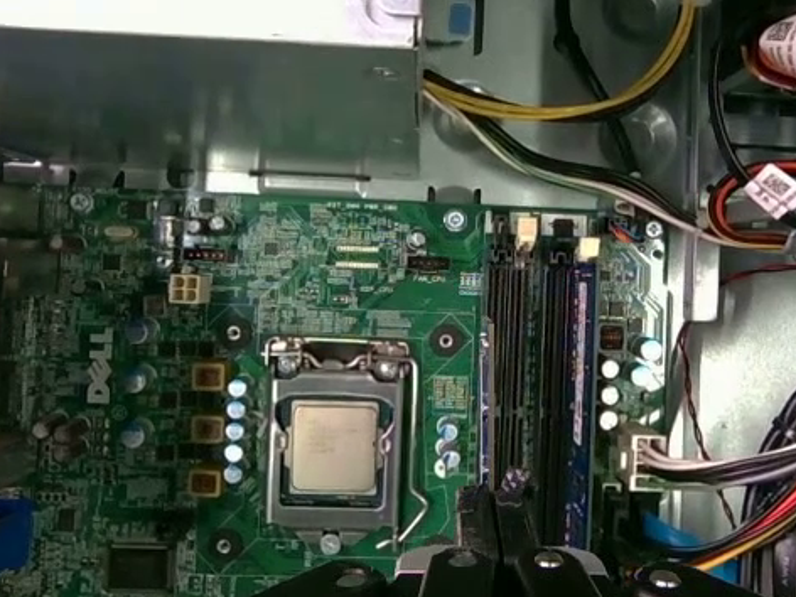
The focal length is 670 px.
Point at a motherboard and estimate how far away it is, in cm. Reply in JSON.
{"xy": [263, 385], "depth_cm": 23.6}
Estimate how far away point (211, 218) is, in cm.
23.7
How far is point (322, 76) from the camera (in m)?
0.117
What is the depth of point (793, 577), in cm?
18.8
